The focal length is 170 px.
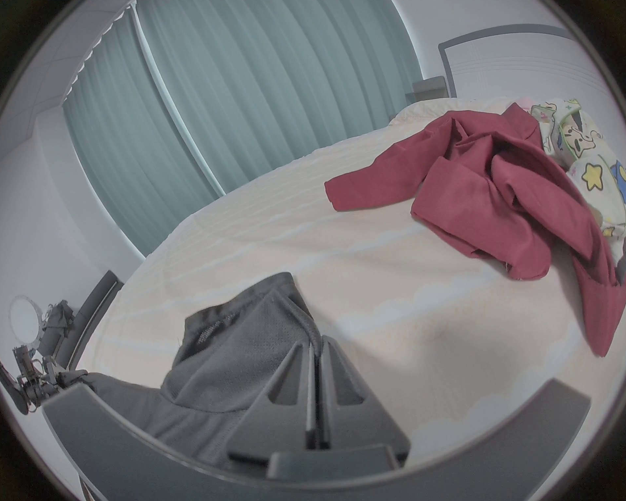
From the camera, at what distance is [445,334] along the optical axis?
78mm

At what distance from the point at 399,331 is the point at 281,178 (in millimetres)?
617

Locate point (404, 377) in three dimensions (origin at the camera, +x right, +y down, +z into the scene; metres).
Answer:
(0.050, 0.068, 0.072)

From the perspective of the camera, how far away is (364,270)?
0.139m

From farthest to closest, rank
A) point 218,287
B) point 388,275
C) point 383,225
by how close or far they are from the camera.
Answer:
point 218,287 → point 383,225 → point 388,275

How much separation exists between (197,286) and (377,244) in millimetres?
263

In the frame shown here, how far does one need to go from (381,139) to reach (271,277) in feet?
2.042

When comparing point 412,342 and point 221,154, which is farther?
point 221,154

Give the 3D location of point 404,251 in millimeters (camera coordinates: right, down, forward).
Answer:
(79, 1, 137)

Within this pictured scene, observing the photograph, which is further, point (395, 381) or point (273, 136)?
point (273, 136)

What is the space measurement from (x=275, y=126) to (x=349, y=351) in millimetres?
1338

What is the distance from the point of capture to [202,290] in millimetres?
219

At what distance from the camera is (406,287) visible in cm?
11.3

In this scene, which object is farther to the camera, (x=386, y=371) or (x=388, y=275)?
(x=388, y=275)

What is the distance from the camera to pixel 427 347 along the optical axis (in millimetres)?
78

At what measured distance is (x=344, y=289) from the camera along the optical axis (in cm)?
13.4

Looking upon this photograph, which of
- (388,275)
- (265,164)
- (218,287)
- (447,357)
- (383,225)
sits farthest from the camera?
(265,164)

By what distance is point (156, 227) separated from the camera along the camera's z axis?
1424mm

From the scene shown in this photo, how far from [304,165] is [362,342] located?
0.652 m

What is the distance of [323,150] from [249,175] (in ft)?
2.417

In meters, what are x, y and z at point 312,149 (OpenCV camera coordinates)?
(0.000, -0.730, 1.132)

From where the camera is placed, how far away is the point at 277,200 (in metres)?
0.387

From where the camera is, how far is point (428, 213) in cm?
13.5
